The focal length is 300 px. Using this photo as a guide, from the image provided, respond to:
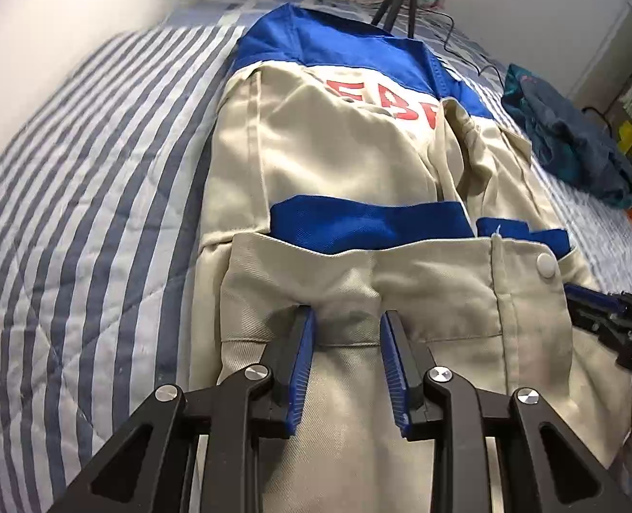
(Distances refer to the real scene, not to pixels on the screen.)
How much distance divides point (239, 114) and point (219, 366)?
0.142 metres

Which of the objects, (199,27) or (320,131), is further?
(199,27)

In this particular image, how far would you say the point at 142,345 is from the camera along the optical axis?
0.377 ft

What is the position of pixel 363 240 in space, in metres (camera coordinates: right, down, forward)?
(0.022, -0.007, 0.133)

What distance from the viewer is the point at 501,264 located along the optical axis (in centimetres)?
12.5

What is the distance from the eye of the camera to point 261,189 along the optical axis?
0.138m

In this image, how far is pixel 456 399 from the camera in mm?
64

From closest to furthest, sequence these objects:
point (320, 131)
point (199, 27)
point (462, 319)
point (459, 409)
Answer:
point (459, 409) → point (462, 319) → point (320, 131) → point (199, 27)

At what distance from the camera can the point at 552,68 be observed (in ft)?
3.884

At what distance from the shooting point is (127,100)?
0.665 ft

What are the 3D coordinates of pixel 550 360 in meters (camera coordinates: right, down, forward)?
(0.122, 0.057, 0.111)

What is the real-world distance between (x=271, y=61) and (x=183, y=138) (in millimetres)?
88

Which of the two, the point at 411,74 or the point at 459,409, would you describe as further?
the point at 411,74

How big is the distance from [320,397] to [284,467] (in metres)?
0.032

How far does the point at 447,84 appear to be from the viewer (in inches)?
12.34

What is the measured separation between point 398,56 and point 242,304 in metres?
0.395

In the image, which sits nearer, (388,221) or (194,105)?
(388,221)

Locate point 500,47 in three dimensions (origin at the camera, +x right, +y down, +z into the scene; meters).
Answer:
(1.089, -1.268, 1.170)

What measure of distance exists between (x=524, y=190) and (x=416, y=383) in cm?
23.4

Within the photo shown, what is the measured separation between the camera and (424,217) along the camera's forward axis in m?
0.137

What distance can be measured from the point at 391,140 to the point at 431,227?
0.207 ft

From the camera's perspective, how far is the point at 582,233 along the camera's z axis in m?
0.238

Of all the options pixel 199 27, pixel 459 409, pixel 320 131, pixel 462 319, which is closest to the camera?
pixel 459 409
